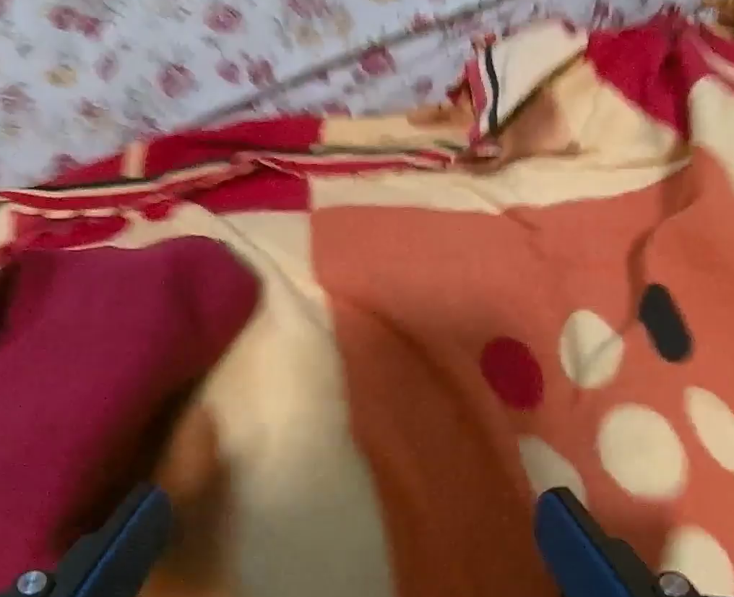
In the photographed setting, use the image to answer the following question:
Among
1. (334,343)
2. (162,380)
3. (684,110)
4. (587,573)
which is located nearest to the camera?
(587,573)

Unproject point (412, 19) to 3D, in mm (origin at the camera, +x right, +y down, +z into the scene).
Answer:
(31, -189, 254)

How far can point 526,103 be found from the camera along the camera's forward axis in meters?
0.238

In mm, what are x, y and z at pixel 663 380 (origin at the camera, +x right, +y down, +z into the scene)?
(118, 28, 144)

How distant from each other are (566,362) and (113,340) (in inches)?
6.84

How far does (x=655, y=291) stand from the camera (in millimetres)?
179

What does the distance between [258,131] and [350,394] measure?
7.50 inches

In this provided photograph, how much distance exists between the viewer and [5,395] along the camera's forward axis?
0.116 meters

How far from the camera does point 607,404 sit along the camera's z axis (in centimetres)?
14.7

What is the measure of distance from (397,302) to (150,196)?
17.0 cm

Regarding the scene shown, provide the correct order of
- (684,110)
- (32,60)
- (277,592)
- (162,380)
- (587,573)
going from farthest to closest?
(32,60)
(684,110)
(162,380)
(277,592)
(587,573)

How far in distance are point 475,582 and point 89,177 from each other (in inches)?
12.24

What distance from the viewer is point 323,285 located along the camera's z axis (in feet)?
0.673

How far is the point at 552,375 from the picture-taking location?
16.3cm

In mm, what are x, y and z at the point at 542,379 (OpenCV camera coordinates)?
(69, 30, 162)

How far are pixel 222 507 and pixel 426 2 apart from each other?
31.1 cm

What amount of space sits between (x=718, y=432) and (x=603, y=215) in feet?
0.435

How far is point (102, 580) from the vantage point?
0.206ft

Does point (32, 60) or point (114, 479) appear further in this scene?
point (32, 60)

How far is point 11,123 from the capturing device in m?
0.230

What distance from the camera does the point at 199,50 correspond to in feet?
0.799

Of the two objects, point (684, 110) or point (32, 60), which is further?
point (32, 60)

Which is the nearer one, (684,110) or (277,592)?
(277,592)
